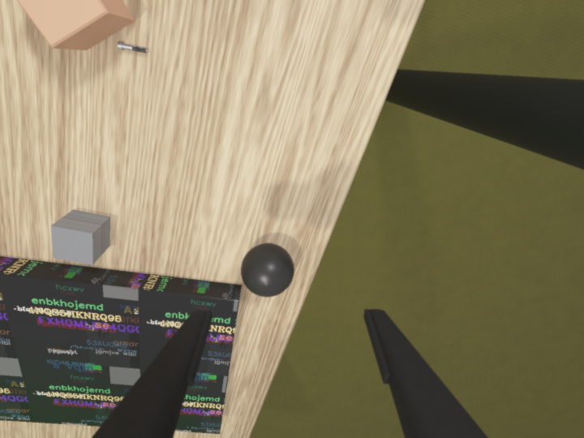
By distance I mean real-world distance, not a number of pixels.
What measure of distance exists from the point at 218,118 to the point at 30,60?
0.113 meters

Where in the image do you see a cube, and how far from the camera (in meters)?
(80,237), 0.215 meters

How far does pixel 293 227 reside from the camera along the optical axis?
0.817ft

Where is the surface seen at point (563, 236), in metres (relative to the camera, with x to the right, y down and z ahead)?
(1.097, 0.071, 1.304)

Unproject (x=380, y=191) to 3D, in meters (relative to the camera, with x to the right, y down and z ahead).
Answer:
(0.325, -0.099, 1.181)

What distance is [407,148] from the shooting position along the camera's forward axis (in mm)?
1114

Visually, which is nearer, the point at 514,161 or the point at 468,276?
the point at 514,161

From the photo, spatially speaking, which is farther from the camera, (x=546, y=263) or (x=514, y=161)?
(x=546, y=263)

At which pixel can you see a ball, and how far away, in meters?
[267, 270], 0.221 meters

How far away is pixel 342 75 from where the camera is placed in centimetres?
20.3

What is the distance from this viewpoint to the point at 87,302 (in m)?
0.245

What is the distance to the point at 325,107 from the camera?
0.211m

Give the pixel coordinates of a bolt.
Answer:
(130, 47)

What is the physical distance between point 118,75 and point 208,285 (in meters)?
0.160

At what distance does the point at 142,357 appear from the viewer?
273 millimetres

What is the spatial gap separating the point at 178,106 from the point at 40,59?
8.1 cm

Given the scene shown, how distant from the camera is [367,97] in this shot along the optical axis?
0.688ft

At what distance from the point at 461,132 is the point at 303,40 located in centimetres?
108.8

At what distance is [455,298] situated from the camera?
142.0cm

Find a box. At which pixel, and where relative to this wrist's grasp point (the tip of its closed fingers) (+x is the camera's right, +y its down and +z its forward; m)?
(104, 341), offset (-0.151, 0.056, 0.113)

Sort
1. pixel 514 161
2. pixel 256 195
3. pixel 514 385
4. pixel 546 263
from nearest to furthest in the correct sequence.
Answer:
pixel 256 195
pixel 514 161
pixel 546 263
pixel 514 385
